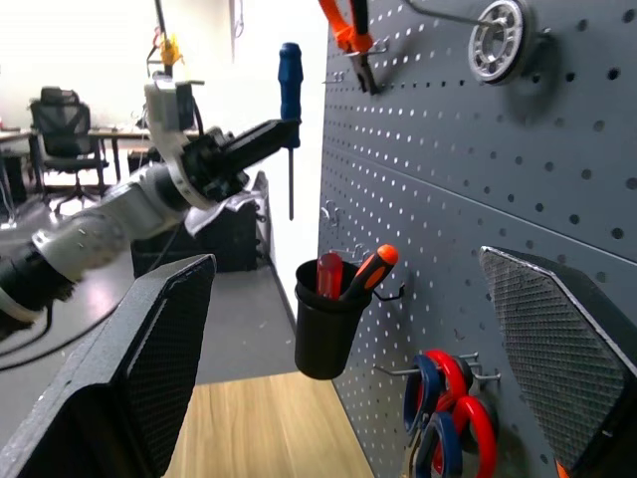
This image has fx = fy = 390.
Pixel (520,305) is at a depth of 9 cm.
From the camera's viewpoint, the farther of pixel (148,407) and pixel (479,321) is pixel (479,321).
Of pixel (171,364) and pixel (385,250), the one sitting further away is pixel (385,250).
